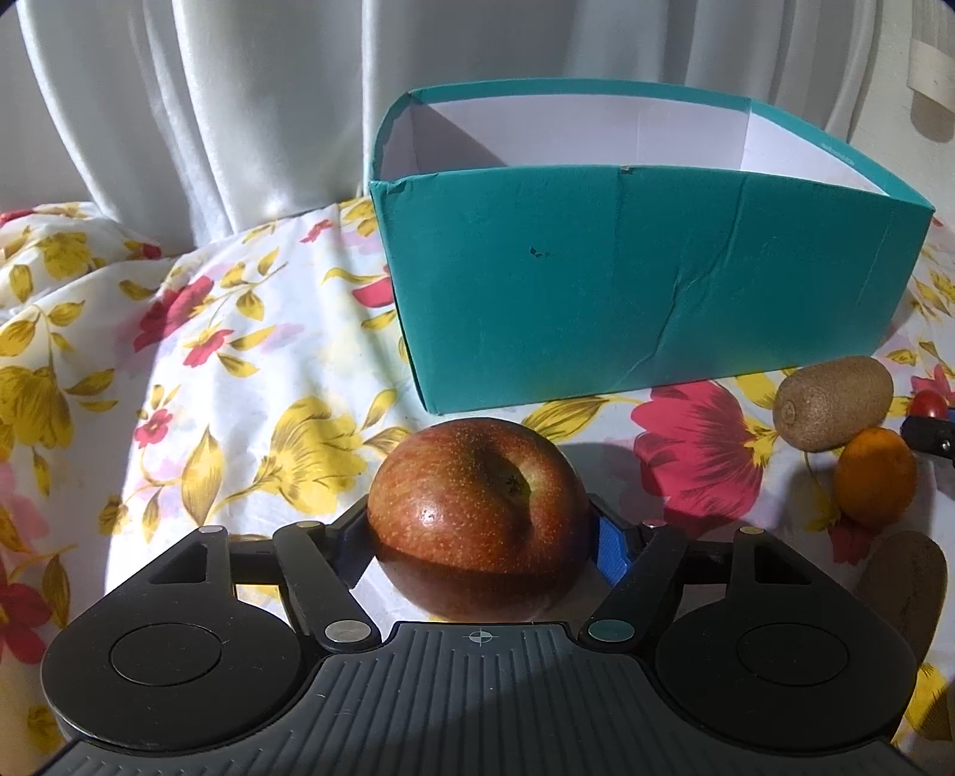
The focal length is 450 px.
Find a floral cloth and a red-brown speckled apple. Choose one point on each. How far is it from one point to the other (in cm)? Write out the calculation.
Floral cloth: pixel (233, 384), depth ≈ 22.4 cm
Red-brown speckled apple: pixel (478, 513), depth ≈ 10.3 cm
Gap in the image plane ≈ 14.1 cm
Depth gap = 22.4 − 10.3 = 12.1 cm
Distance = √(gap in the image plane² + depth gap²) = √(14.1² + 12.1²) = 18.6 cm
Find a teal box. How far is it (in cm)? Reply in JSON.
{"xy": [578, 238], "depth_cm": 13.5}
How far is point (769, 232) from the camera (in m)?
0.13
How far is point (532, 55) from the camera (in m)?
0.33
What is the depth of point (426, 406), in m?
0.19
